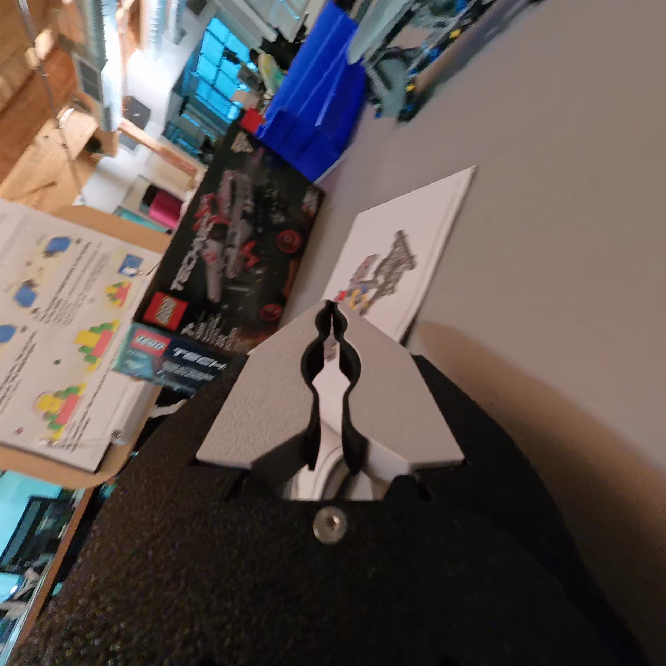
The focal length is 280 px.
**What's farther from the viewpoint: the white instruction booklet at (x=396, y=252) or the point at (x=306, y=46)?**
The point at (x=306, y=46).

**What depth would a depth sensor at the camera report for the dark lego box at (x=234, y=260)? (Unit: centimetres)**
Around 32.1 cm.

**what is the distance from camera to the point at (x=445, y=313) minus the distance to the point at (x=511, y=628)
(Unit: centimetres)**
Around 11.8 cm.

**Is the point at (x=222, y=420) at less than 3 cm from the camera? (yes/no)**
No.

